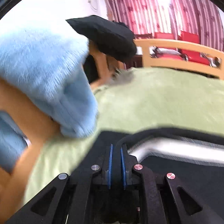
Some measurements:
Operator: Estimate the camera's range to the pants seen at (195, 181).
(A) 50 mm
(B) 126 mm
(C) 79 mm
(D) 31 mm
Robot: (B) 126 mm
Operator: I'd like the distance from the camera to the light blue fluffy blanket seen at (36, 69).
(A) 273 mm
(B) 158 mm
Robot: (B) 158 mm
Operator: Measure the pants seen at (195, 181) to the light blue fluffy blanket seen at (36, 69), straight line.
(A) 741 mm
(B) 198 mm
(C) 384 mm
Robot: (C) 384 mm
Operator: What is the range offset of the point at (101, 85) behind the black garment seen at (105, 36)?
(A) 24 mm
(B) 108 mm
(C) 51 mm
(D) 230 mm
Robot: (D) 230 mm
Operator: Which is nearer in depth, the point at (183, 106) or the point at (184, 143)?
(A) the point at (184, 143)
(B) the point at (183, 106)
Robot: (A) the point at (184, 143)
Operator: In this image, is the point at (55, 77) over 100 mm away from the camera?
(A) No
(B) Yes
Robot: (B) Yes
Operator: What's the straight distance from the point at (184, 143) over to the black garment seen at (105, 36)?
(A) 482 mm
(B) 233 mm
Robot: (A) 482 mm
